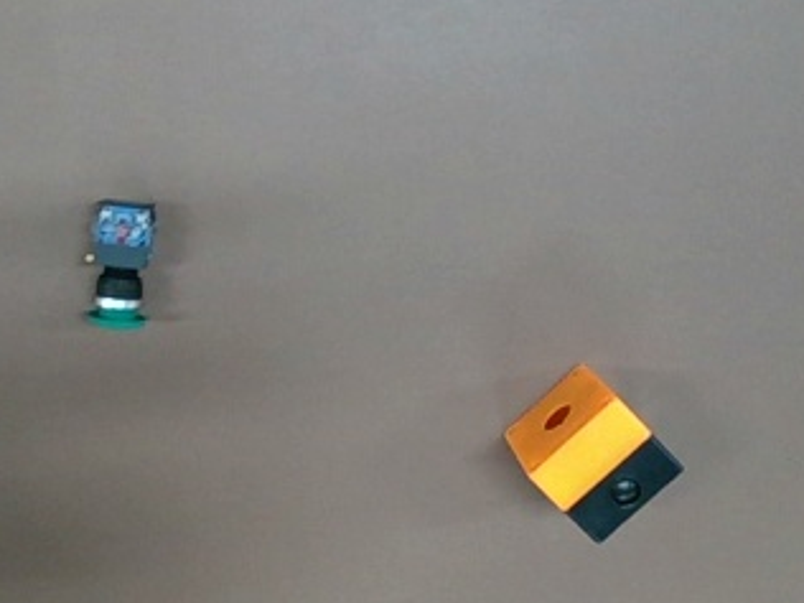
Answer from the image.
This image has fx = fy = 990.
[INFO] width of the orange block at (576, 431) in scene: 2.8 inches
